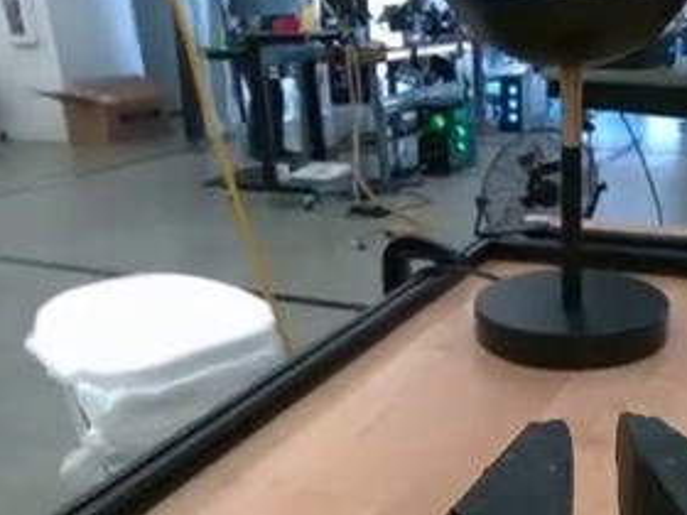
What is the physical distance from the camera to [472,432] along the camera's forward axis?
0.483 m

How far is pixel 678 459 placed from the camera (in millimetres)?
82

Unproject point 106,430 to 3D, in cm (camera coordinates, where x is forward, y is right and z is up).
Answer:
(126.8, -34.2, -26.0)

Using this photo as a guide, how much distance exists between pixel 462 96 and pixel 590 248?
398.3cm

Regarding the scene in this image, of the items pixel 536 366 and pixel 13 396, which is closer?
pixel 536 366

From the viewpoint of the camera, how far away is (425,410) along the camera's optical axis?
20.42 inches

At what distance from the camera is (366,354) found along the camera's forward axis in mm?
617

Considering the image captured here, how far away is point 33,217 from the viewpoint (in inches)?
185.86

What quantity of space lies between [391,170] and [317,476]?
167.43 inches

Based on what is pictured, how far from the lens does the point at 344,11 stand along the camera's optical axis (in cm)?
434.5

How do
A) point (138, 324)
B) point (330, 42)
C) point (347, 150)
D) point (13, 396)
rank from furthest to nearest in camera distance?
point (347, 150)
point (330, 42)
point (13, 396)
point (138, 324)

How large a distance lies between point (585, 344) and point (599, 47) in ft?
0.674

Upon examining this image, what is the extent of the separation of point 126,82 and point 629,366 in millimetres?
6222

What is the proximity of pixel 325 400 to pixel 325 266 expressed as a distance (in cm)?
291.4

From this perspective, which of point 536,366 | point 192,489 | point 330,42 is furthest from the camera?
point 330,42

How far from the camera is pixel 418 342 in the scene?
0.628 m

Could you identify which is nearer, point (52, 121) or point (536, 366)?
point (536, 366)

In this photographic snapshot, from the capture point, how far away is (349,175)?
462.7 centimetres

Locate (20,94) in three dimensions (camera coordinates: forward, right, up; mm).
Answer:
(6321, -2233, 1150)

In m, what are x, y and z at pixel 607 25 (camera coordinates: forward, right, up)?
(0.497, 0.170, 0.150)

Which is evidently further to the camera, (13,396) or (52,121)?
(52,121)

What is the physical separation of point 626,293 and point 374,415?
242 mm

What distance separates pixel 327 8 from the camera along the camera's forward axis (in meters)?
4.344
